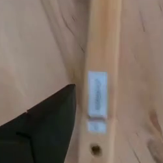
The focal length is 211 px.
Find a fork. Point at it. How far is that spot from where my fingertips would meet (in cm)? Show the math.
Where the fingertips would meet: pixel (131, 90), depth ≈ 10.9 cm
Fork: pixel (102, 36), depth ≈ 14.1 cm
Ahead = object depth - fingertip depth = 14.1 - 10.9 = 3.2 cm
Right of the fingertips ≈ -1.7 cm
Down from the fingertips ≈ -3.1 cm
Distance = √(ahead² + right² + down²) = √(3.2² + (-1.7)² + (-3.1)²) = 4.8 cm
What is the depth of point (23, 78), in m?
0.150
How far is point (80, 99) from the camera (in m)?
0.148
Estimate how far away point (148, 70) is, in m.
0.143
